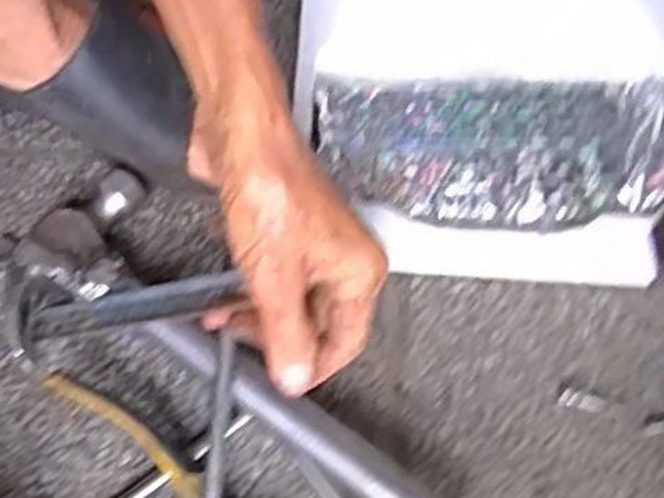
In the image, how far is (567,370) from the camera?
1.623 feet

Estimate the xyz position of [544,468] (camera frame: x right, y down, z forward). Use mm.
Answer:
(113, 118, 473)

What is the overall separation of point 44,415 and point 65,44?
204mm

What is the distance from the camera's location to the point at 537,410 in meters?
0.49

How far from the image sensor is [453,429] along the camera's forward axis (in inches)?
18.87

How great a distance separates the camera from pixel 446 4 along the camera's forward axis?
0.54 m

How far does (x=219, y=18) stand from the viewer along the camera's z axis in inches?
14.52

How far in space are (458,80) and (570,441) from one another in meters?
0.22

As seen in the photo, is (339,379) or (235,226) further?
(339,379)

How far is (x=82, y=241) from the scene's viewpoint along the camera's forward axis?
48.3 centimetres

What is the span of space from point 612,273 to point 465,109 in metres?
0.12

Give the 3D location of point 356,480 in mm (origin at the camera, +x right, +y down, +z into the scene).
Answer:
(12, 116, 431)

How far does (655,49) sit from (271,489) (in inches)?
13.07

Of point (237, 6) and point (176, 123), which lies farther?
point (176, 123)

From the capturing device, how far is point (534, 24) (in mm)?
538

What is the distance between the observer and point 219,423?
441 millimetres

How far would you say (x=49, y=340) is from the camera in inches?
18.99

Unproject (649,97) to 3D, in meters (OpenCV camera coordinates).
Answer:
(0.178, -0.085, 0.528)

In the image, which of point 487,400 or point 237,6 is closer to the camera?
point 237,6

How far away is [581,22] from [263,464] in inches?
12.37

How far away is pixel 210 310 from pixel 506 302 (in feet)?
0.60
